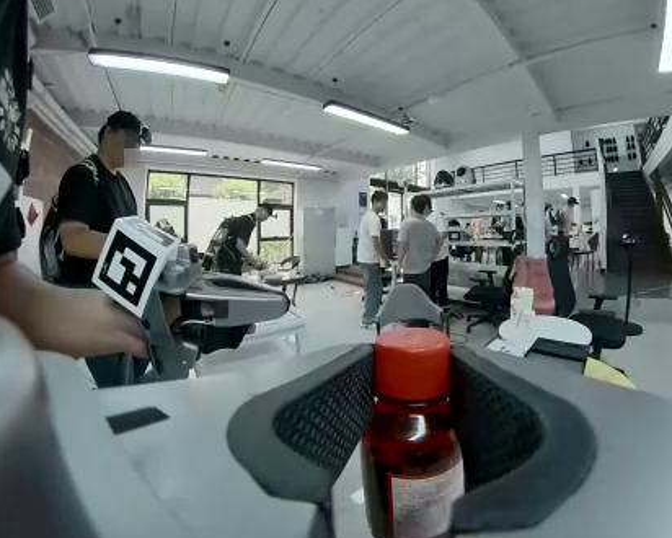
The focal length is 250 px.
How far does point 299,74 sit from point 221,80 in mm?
912

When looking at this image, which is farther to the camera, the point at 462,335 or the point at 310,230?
the point at 310,230

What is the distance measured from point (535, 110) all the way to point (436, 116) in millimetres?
1495

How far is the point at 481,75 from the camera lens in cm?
181.1

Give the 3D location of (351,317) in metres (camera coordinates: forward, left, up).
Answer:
(3.967, -0.229, -0.762)

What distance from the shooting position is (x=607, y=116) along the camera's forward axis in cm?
149.2

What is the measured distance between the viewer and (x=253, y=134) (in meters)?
4.19

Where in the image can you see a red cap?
[413,366]

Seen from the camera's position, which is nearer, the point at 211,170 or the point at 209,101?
the point at 209,101

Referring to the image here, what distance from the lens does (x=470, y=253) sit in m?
4.92

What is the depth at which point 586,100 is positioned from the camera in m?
1.58

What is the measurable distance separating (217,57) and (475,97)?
300.8 centimetres

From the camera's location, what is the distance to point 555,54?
982mm

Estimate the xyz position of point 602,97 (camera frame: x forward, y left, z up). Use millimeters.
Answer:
(1384, -3123, 2063)

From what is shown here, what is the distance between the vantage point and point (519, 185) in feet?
8.93

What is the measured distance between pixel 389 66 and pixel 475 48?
90.9 centimetres

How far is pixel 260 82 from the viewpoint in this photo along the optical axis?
7.273ft
